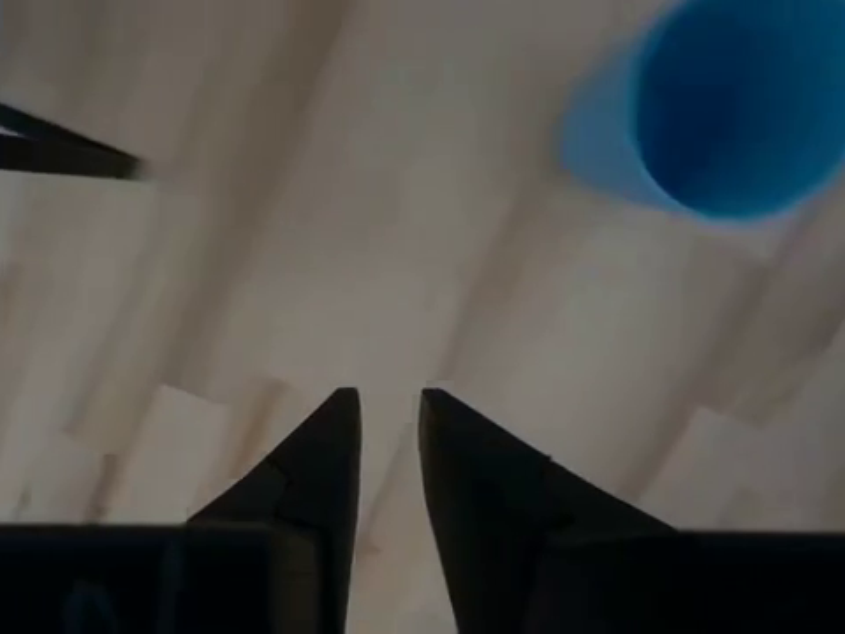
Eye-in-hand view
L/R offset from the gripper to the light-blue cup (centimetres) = 15.2 to the right
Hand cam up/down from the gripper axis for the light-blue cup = up
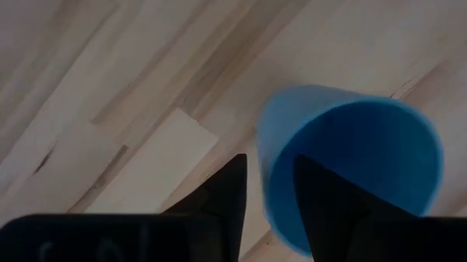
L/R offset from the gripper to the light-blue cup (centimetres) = 6.0 to the right
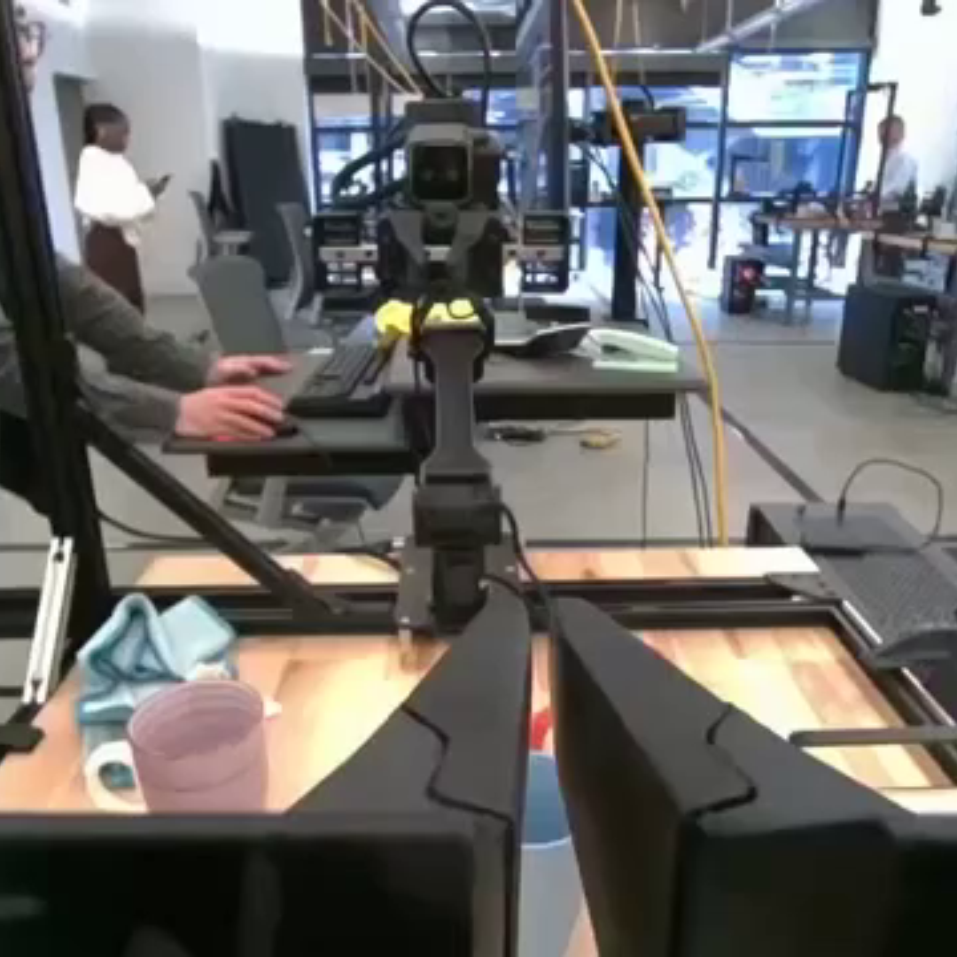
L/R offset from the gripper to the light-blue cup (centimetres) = 3.6 to the right
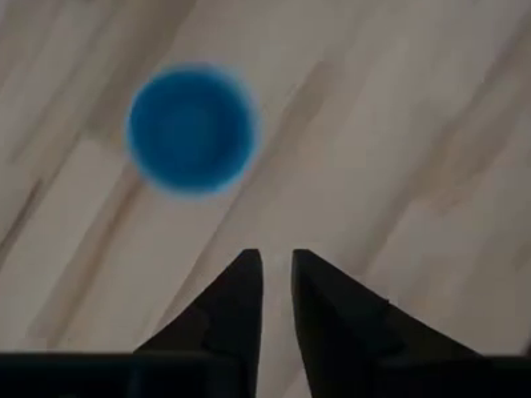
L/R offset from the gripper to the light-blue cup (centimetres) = 3.2 to the left
